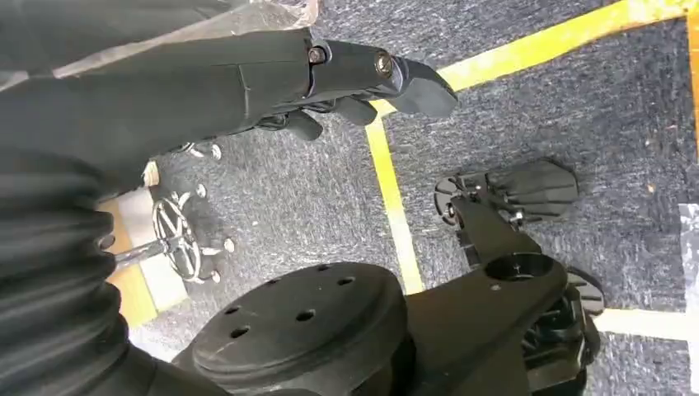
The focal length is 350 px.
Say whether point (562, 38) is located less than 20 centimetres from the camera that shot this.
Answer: Nope
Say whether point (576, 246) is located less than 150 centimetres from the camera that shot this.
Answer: Yep
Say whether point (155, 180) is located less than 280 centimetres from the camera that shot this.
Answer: Yep
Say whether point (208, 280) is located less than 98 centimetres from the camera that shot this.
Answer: Nope
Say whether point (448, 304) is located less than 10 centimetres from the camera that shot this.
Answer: Nope
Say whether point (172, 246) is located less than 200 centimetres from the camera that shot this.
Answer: Yep
